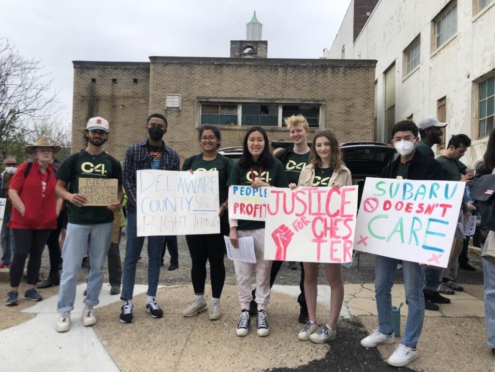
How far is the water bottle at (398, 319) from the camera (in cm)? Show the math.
Endpoints: (400, 302), (397, 337)
Actual span ≈ 33.3 cm
Apparent span = √((400 - 397)² + (337 - 302)²) = 35 px
Focal length ≈ 330 px
Distance from the camera = focal length × actual span / apparent span = 330 × 33.3 / 35 = 314.0 cm
